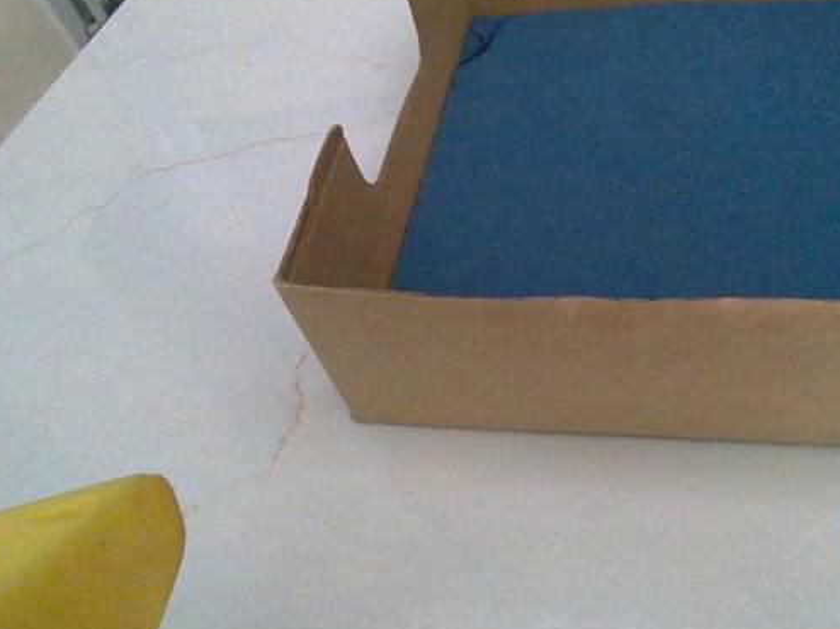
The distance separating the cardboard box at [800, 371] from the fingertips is 71 mm.
